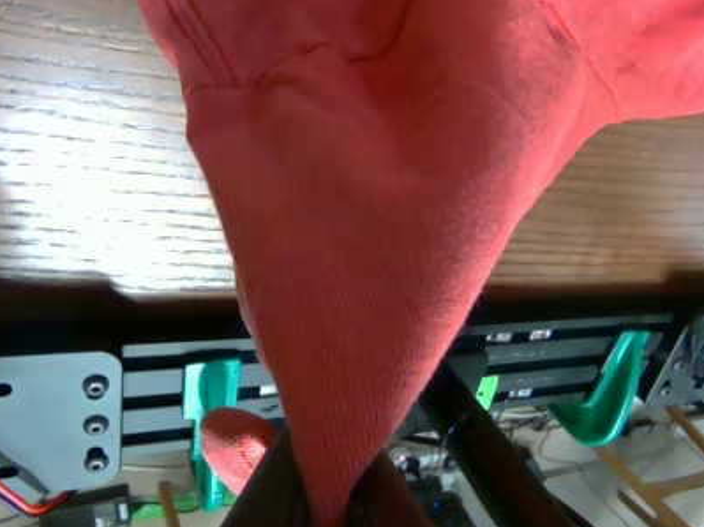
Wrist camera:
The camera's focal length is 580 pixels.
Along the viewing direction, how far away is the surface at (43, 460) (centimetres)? 20 cm.
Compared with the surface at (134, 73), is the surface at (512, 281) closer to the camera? No.
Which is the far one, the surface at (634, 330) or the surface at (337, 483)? The surface at (634, 330).
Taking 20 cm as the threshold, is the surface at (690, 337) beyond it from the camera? Yes.
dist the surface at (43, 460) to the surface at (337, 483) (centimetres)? 17 cm.
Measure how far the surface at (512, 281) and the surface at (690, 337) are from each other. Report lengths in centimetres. 12 cm.
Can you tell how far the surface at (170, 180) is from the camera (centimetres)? 21 cm.
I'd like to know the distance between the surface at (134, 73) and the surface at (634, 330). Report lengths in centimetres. 29 cm.
